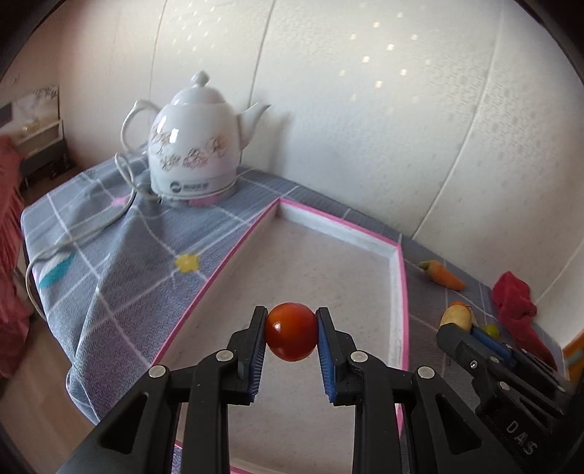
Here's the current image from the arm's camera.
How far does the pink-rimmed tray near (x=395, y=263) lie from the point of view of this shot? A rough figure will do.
It's about 11 inches away.
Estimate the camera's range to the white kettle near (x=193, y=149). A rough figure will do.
Around 10 inches.
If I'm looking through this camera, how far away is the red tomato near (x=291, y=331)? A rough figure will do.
4 inches.
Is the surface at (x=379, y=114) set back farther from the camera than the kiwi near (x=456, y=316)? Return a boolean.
true
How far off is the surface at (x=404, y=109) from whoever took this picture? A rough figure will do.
About 10 inches.
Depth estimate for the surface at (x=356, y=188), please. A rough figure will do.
15 inches from the camera.
